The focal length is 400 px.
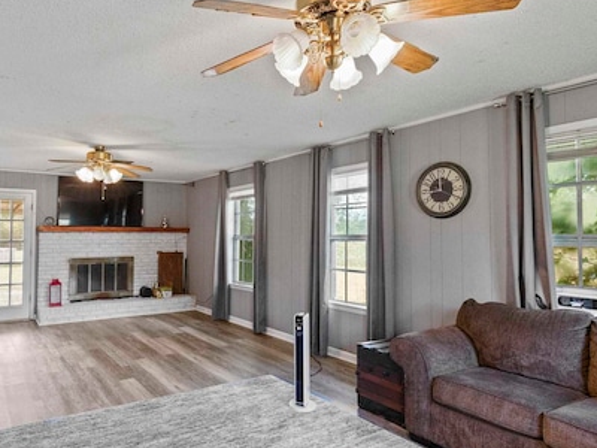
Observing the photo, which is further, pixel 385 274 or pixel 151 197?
pixel 151 197

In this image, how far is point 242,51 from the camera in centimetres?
229

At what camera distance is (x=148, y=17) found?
1.86m

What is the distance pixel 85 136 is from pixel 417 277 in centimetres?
363

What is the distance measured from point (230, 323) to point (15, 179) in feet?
13.6

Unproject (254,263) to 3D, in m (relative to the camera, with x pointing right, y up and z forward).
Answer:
(-0.66, -0.57, 5.58)

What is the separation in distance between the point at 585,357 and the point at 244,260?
14.7 feet

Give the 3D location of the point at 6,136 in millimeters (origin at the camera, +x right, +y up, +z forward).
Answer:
(-3105, 934, 3750)

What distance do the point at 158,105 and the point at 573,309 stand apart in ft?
10.9

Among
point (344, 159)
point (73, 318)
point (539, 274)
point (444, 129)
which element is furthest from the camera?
point (73, 318)

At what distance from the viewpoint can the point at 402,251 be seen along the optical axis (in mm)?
4081

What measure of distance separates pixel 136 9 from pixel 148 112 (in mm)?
1581

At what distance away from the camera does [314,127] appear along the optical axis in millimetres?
4032

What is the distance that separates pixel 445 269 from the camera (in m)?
3.76

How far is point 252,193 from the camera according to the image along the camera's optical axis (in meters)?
6.04

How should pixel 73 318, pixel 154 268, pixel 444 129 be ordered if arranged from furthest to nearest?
pixel 154 268 > pixel 73 318 > pixel 444 129

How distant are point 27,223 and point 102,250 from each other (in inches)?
49.0

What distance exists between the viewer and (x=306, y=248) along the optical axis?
504 centimetres

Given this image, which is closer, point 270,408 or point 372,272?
point 270,408

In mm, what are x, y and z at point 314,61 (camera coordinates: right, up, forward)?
(51, 733, 1870)

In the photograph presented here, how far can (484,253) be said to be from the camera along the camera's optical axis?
3.52 m

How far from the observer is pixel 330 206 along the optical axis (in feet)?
15.6

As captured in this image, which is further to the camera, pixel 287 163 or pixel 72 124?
pixel 287 163
